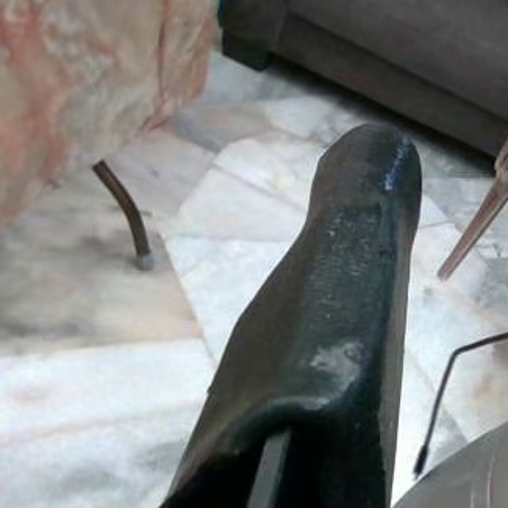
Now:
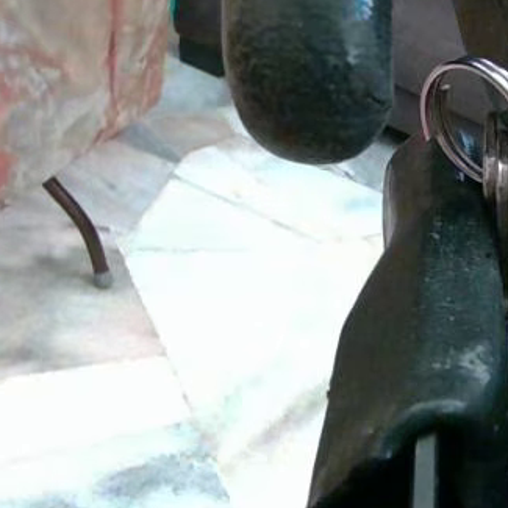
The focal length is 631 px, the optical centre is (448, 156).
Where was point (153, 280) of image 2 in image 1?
[193, 265]
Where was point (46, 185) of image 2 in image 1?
[95, 168]
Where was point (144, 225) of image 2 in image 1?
[184, 212]
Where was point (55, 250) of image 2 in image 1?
[101, 232]
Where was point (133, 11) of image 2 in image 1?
[183, 4]
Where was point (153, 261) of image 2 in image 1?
[192, 247]
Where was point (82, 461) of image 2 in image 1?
[121, 434]
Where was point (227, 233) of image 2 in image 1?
[263, 223]
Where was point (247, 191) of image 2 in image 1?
[284, 183]
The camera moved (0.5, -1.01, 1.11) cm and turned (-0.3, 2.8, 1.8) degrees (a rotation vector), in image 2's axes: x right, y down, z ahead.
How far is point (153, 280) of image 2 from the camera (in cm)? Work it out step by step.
In image 1: (193, 265)
Lens distortion: small
Without the rotation = (193, 265) rotated by (0.3, -2.8, -1.8) degrees = (160, 272)
Shift in y = 272 − 280 = -8 px, too small to triangulate
Depth by eye ≈ 97.3 cm
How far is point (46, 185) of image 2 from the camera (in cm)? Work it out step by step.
In image 1: (95, 168)
Lens distortion: small
Without the rotation = (95, 168) rotated by (0.3, -2.8, -1.8) degrees = (54, 177)
Shift in x = 54 − 46 = 8 px, too small to triangulate
Depth by eye ≈ 85.5 cm
